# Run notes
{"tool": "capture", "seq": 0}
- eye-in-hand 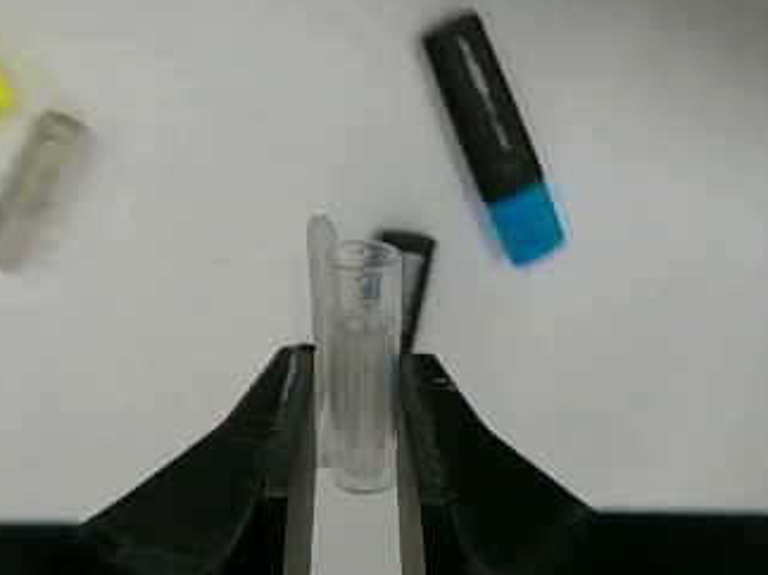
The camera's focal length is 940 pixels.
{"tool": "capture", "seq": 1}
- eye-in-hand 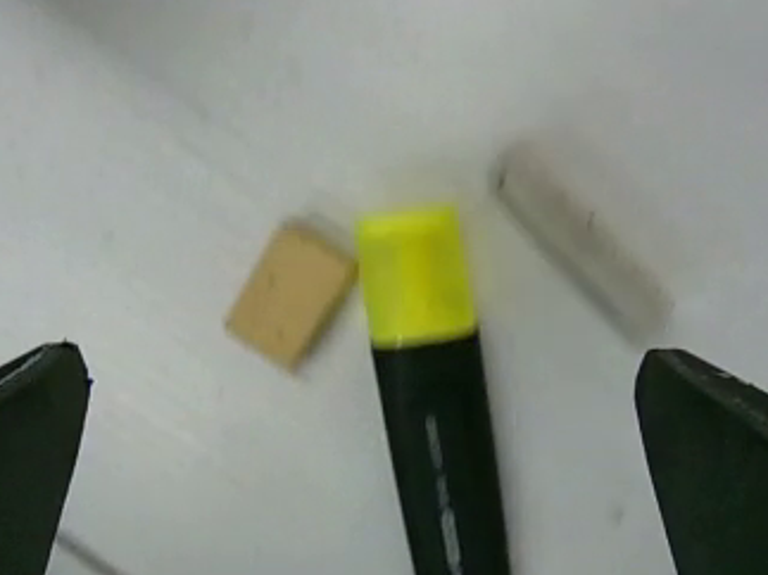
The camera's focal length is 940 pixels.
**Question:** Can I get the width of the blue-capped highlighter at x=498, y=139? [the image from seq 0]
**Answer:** 2.6 centimetres

